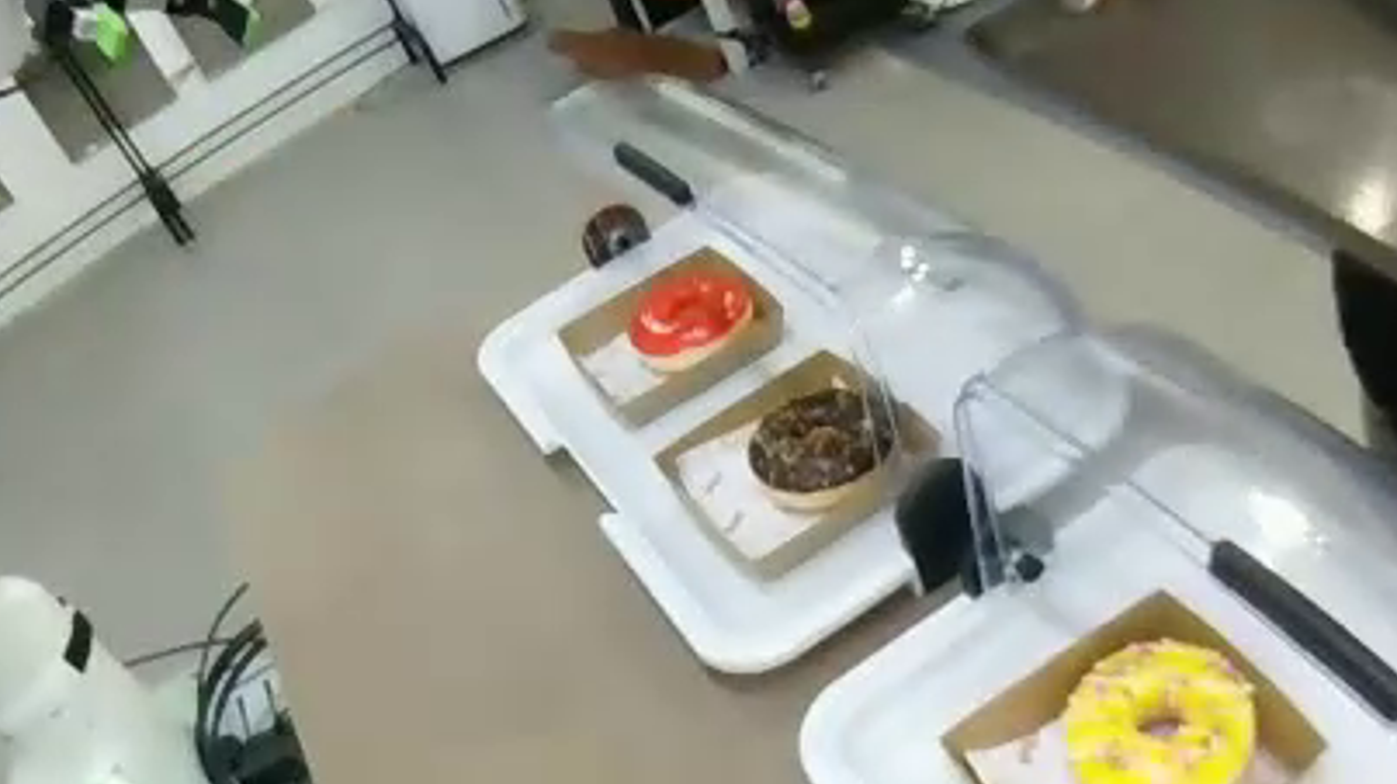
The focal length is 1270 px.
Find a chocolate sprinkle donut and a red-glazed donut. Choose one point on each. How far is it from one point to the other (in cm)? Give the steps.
Chocolate sprinkle donut: pixel (823, 442), depth ≈ 75.7 cm
Red-glazed donut: pixel (691, 313), depth ≈ 90.8 cm
Difference in the image plane ≈ 12.2 cm
Depth difference = 90.8 - 75.7 = 15.1 cm
Distance = √(difference in the image plane² + depth difference²) = √(12.2² + 15.1²) = 19.4 cm
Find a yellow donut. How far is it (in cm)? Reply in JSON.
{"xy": [1159, 723], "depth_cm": 55.4}
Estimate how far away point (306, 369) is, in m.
2.968
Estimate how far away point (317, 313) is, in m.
3.125
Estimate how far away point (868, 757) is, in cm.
62.1
